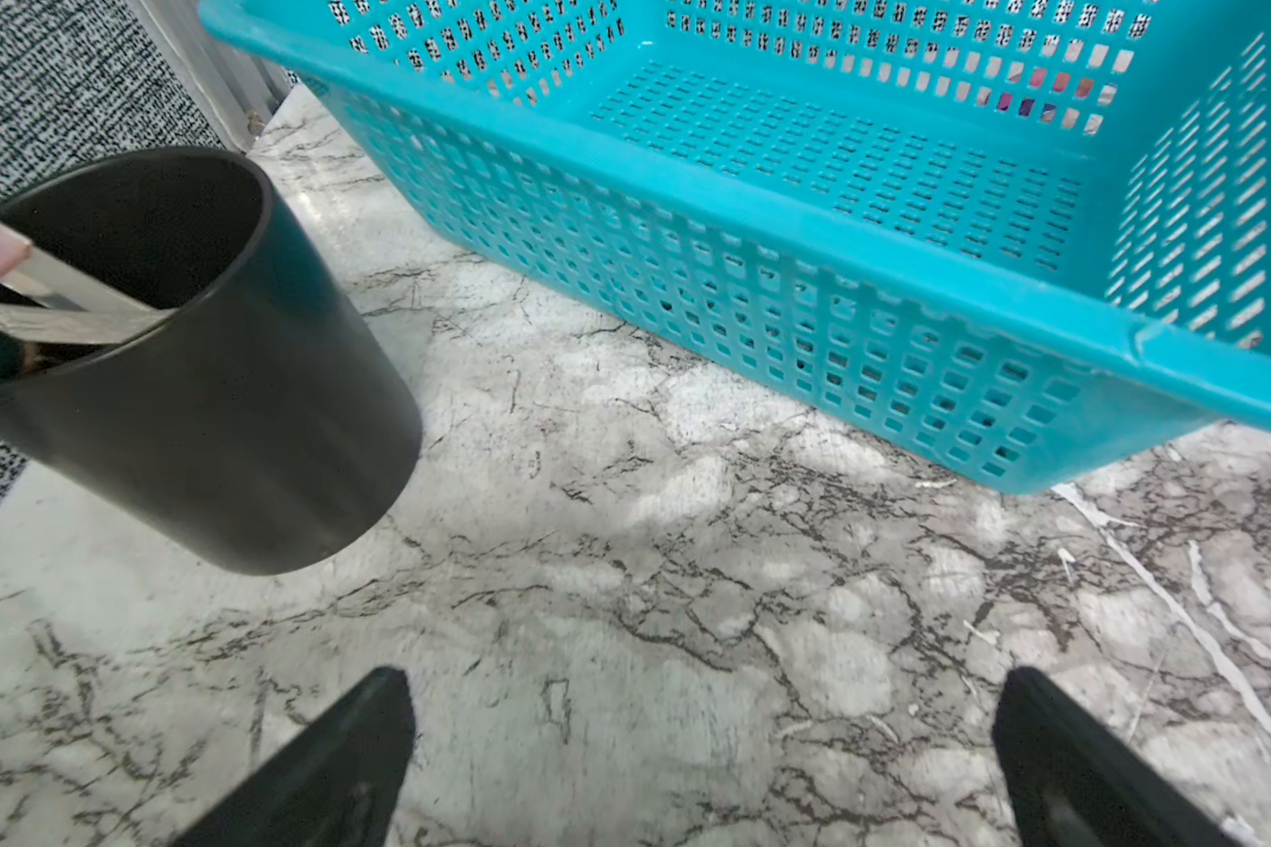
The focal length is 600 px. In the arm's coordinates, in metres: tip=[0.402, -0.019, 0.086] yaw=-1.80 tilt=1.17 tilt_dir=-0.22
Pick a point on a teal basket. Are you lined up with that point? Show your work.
Teal basket: at (999, 145)
Spot straight below the gripper: (695, 769)
Error right in the picture ≈ 0.160 m
Error up in the picture ≈ 0.254 m
Picture right, in the arm's axes = (cos(yaw), sin(yaw)) = (cos(-1.80), sin(-1.80)) = (-0.227, -0.974)
Picture up, in the arm's axes = (-sin(yaw), cos(yaw)) = (0.974, -0.227)
Move = error right · picture right + error up · picture up = 0.160 · (-0.227, -0.974) + 0.254 · (0.974, -0.227) = (0.211, -0.213) m
Target = tip + move = (0.402, -0.019) + (0.211, -0.213) = (0.613, -0.232) m
Distance to move = √(0.211² + (-0.213)²) = 0.300 m
Lined up (within 0.02 m)? 0.300 ≥ 0.02, so no
